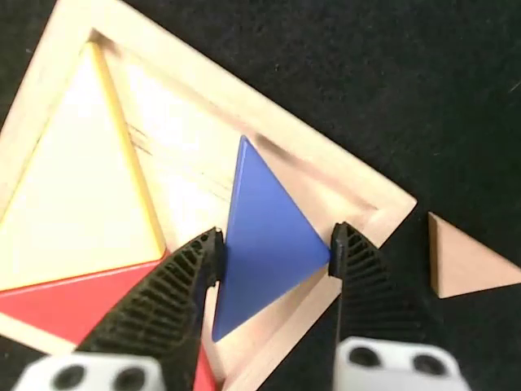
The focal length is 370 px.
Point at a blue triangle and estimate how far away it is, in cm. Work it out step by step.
Location: (265, 235)
Opposite edges: (226, 239), (328, 253)
Apparent span = √((328 - 226)² + (253 - 239)²) = 103 px
Physical span ≈ 3.4 cm
Depth = focal length · physical span / apparent span = 370 · 3.4 / 103 = 12.2 cm
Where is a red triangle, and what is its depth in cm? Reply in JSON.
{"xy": [73, 301], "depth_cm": 13.2}
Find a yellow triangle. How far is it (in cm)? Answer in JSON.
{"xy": [73, 212], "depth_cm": 12.4}
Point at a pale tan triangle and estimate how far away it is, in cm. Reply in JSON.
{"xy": [468, 265], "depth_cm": 13.6}
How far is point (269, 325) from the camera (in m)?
0.15
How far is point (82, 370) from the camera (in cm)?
7.4
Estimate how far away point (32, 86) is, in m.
0.11
